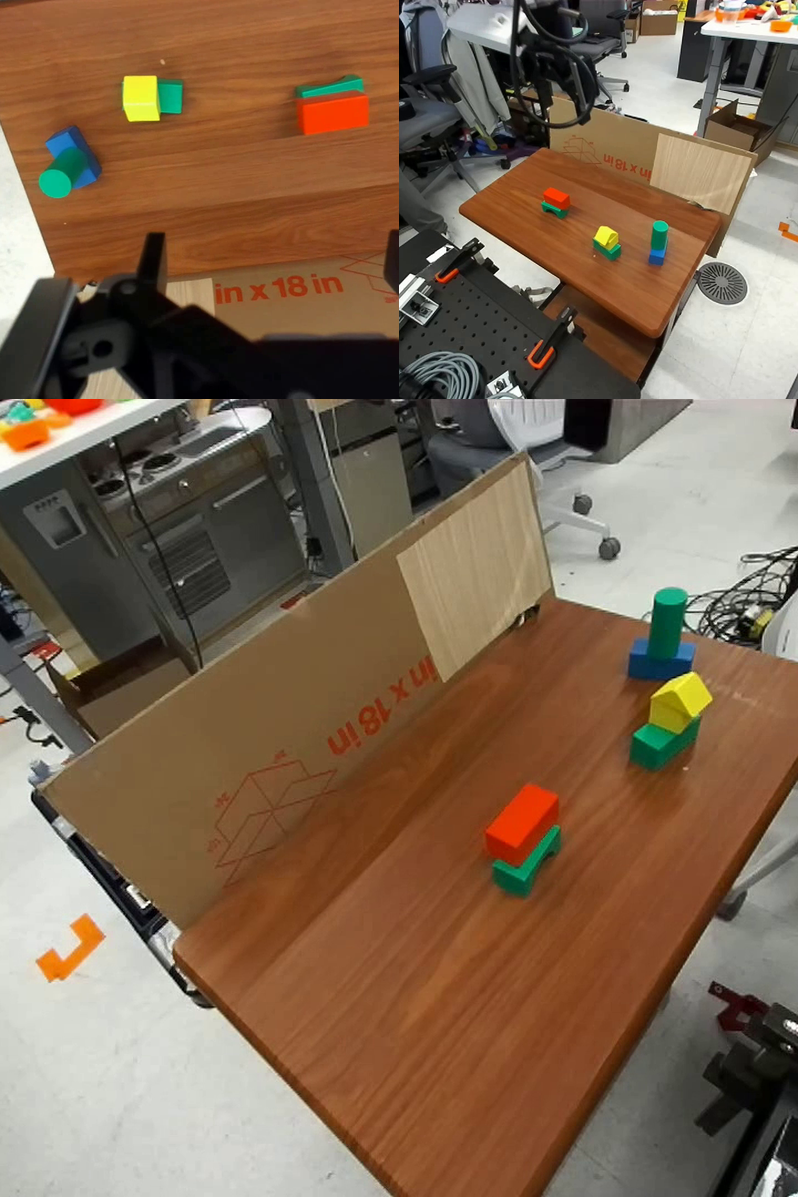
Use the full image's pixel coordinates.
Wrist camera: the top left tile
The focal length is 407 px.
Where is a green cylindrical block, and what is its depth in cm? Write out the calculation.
Location: (61, 175)
Edge pixels: (52, 162), (74, 182)
Apparent span = √((74 − 52)² + (182 − 162)²) = 30 px
True span ≈ 2.8 cm
Distance from the camera = focal length × true span / apparent span = 407 × 2.8 / 30 = 38.0 cm
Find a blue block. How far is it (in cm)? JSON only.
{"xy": [65, 140], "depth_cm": 41.6}
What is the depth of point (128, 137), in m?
0.448
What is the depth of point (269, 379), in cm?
7.2
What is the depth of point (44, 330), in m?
0.095
